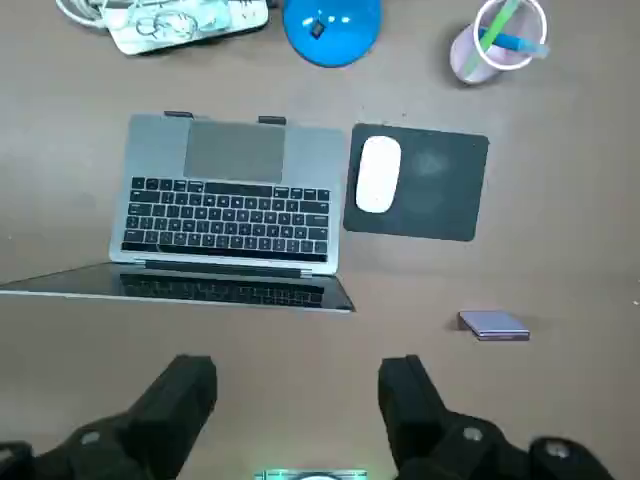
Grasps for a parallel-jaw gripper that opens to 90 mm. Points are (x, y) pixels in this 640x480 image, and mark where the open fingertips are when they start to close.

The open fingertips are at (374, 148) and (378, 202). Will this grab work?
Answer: No

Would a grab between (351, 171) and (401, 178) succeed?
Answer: Yes

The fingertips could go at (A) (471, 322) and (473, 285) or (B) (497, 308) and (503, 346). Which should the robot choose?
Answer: B

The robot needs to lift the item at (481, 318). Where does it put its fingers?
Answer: [[496, 346], [497, 309]]

